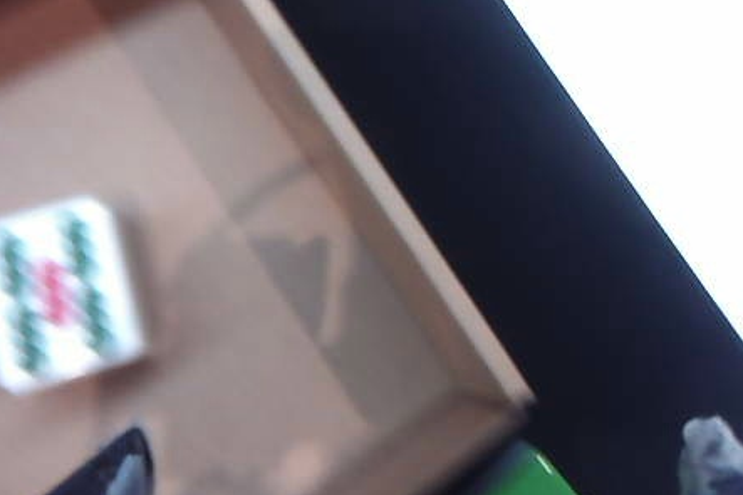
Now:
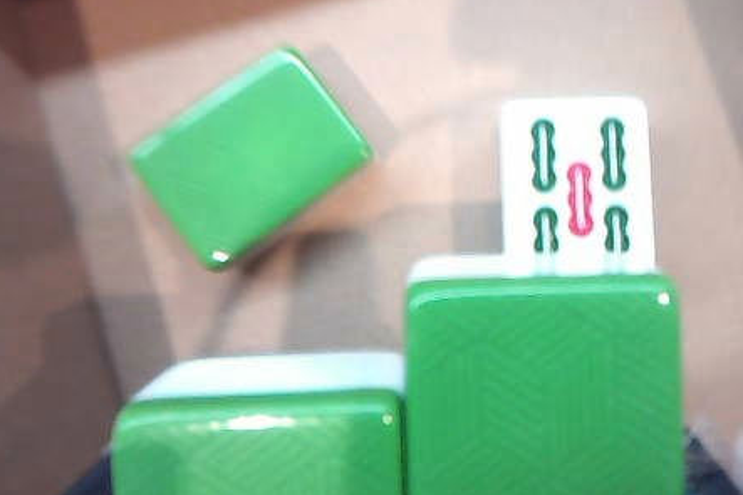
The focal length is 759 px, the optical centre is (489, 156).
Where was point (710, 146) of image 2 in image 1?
[203, 215]
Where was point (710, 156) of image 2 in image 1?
[205, 224]
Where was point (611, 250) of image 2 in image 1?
[90, 328]
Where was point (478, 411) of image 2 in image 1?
out of view
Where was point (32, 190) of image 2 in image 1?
out of view
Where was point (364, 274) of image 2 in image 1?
out of view
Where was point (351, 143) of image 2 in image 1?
out of view
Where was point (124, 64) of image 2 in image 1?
out of view
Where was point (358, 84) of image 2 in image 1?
out of view
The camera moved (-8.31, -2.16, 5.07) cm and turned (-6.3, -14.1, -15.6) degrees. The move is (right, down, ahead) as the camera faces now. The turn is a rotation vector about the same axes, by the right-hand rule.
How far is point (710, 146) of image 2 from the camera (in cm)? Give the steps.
Match in image 1: (203, 215)
Lens distortion: small
Without the rotation = (203, 215) rotated by (6.3, 14.1, 15.6) degrees = (406, 81)
Disparity in x = 406 - 710 = -304 px
Pixels from centre = 406 - 489 = -83 px
Depth = (focal length × move right - pixels from centre × move ahead) / disparity = (759 × (-8.31) - (-83) × 5.07) / (-304) = (-6307.29 - (-420.81)) / (-304) = -5886.48 / (-304) = 19.4 cm
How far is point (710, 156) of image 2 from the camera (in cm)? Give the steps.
Match in image 1: (205, 224)
Lens distortion: small
Without the rotation = (205, 224) rotated by (6.3, 14.1, 15.6) degrees = (405, 90)
Disparity in x = 405 - 710 = -305 px
Pixels from centre = 405 - 489 = -84 px
Depth = (focal length × move right - pixels from centre × move ahead) / disparity = (759 × (-8.31) - (-84) × 5.07) / (-305) = (-6307.29 - (-425.88)) / (-305) = -5881.41 / (-305) = 19.3 cm
